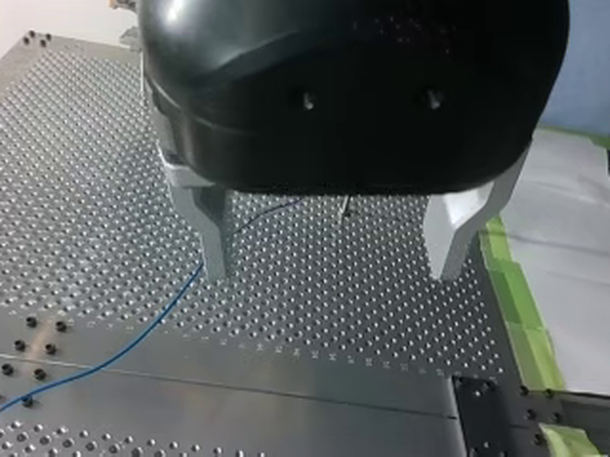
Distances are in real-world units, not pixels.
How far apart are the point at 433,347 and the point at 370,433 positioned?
0.145 m

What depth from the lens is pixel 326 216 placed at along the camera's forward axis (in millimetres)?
814

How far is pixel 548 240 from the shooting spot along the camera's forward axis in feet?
2.865

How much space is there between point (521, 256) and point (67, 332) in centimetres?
60.3

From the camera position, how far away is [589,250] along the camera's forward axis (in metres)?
0.879

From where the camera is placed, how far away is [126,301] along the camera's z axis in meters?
0.631

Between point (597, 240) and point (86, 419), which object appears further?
point (597, 240)

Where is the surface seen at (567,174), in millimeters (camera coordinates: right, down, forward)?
(468, -97, 1059)

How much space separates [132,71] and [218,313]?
580 mm

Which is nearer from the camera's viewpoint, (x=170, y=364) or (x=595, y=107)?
(x=170, y=364)

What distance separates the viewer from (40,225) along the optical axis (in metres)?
0.697

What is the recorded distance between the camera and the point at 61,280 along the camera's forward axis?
636mm

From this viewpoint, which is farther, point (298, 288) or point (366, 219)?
point (366, 219)

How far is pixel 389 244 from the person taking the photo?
79.2 centimetres

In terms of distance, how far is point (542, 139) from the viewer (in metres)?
1.124

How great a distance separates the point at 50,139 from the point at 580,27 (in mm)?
1172

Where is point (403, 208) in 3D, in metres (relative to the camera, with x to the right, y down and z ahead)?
(0.145, -0.029, 0.862)
